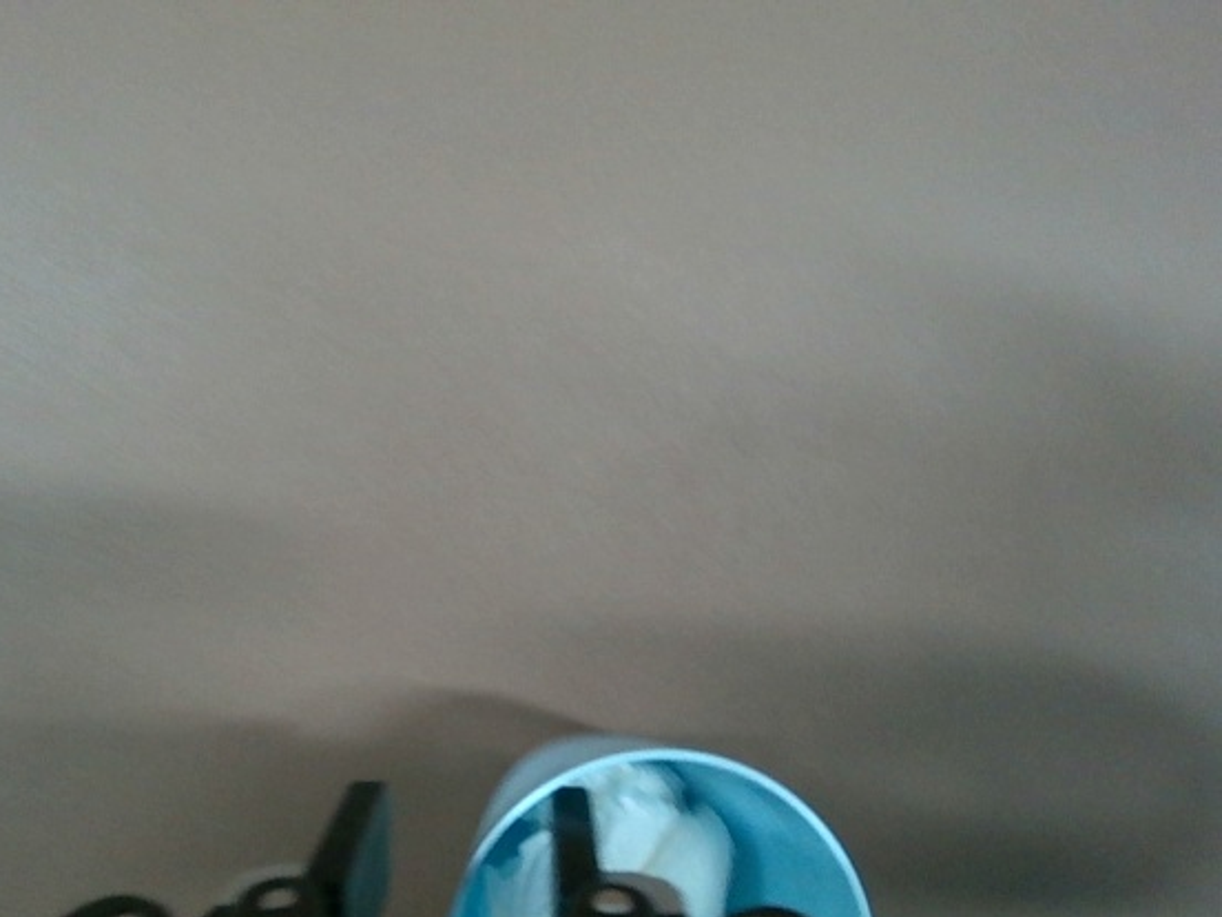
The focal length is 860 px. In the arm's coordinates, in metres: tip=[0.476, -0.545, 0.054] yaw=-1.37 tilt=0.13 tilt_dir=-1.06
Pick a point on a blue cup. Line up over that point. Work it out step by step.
Blue cup: pixel (791, 864)
Going straight down, the gripper lands at: (453, 771)
Offset right in the picture ~ 0.071 m
Offset up in the picture ~ -0.010 m
Picture right, in the arm's axes = (cos(yaw), sin(yaw)) = (cos(-1.37), sin(-1.37)) = (0.199, -0.980)
Picture up, in the arm's axes = (-sin(yaw), cos(yaw)) = (0.980, 0.199)
Move = offset right * picture right + offset up * picture up = 0.071 * (0.199, -0.980) + (-0.010) * (0.980, 0.199) = (0.004, -0.072) m
Goal = tip + move = (0.476, -0.545) + (0.004, -0.072) = (0.480, -0.617) m
Length of the move = sqrt(0.004**2 + (-0.072)**2) = 0.072 m
Lined up before moving (within 0.02 m)? 0.072 >= 0.02, so no
